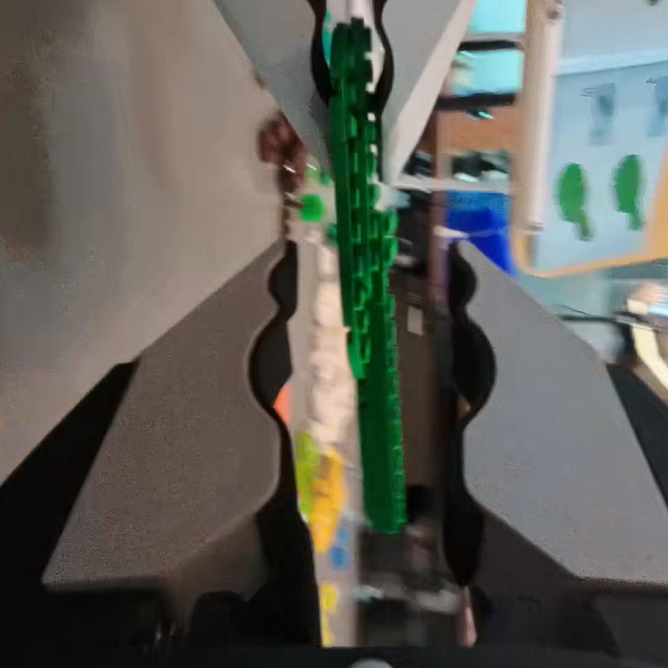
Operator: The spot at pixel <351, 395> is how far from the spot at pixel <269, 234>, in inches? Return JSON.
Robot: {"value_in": 7.6}
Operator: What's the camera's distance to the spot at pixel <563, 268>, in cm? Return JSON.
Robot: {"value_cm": 58.9}
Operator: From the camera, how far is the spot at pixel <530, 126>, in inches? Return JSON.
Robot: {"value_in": 19.1}
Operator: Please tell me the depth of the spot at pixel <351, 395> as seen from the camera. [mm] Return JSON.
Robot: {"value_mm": 442}
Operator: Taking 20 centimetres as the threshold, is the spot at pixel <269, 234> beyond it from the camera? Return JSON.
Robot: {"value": true}
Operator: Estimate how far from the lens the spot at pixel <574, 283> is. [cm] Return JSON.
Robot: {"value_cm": 405.0}
